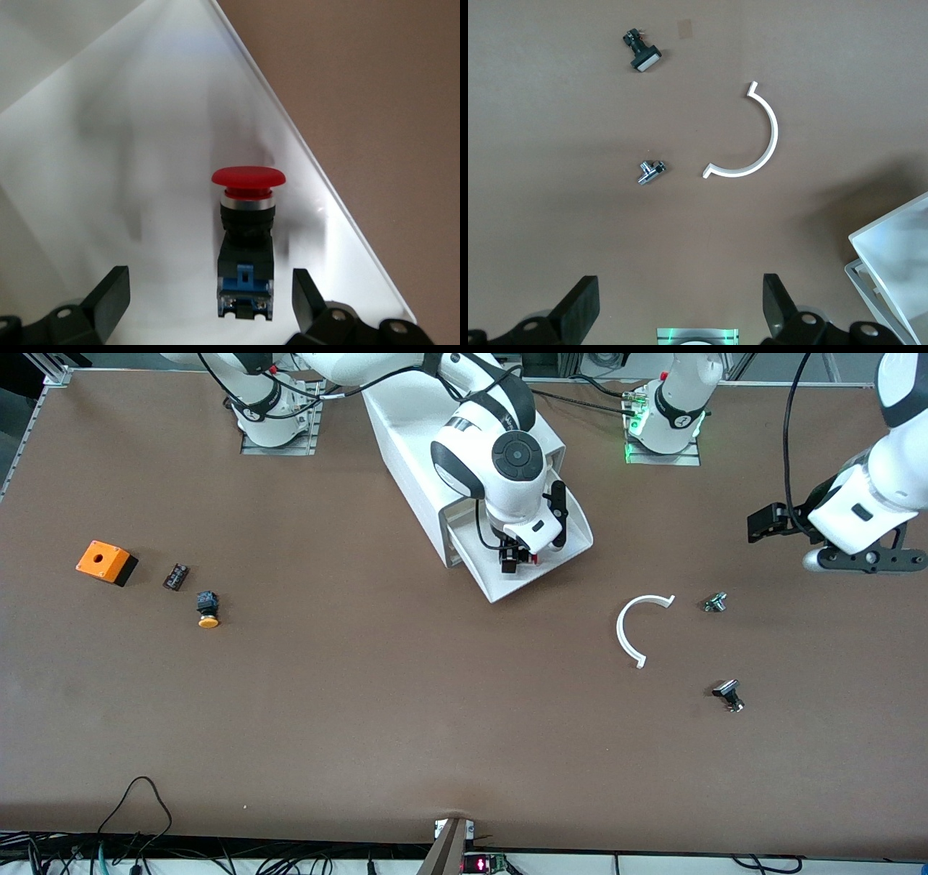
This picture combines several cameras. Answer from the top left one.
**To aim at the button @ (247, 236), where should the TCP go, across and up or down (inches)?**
0.7 inches to the right / 1.2 inches up

